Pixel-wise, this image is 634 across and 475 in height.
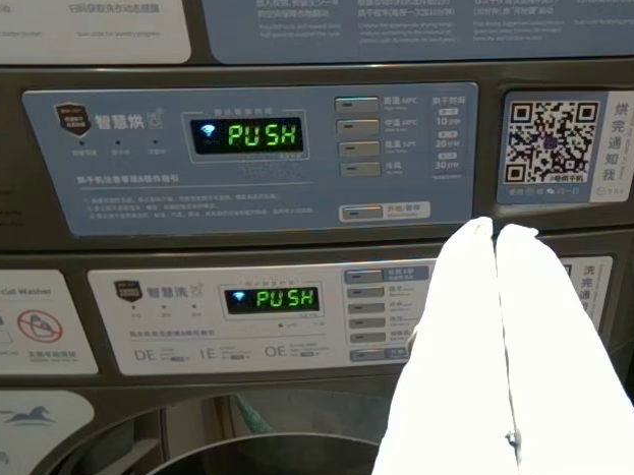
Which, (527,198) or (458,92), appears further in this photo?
(527,198)

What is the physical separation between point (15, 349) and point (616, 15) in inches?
20.20

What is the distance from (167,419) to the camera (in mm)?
616

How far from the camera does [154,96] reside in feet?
1.45

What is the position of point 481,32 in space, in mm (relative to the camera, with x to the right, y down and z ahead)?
(101, -125, 409)

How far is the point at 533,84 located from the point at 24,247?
37.1 centimetres

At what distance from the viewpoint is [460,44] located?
1.355ft

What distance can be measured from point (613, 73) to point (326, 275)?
245 mm

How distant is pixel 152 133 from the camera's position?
455 mm

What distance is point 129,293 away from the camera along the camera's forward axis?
531mm

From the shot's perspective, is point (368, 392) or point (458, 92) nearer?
point (458, 92)

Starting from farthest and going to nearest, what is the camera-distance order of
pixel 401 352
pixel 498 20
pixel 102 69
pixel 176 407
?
pixel 176 407 → pixel 401 352 → pixel 102 69 → pixel 498 20

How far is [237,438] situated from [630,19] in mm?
479

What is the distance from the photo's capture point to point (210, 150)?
0.46 metres

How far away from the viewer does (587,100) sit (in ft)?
1.42

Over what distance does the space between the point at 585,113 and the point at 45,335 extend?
0.44m

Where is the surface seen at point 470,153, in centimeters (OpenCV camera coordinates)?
(10.4, -5.7, 45.1)

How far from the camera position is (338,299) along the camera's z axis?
52.0cm

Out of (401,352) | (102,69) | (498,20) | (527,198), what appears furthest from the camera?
(401,352)

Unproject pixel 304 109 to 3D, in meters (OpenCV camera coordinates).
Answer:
(-0.006, -0.080, 0.439)

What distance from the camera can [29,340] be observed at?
0.57 m

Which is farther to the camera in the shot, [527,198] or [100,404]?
[100,404]

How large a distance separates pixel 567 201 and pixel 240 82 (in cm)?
24.1
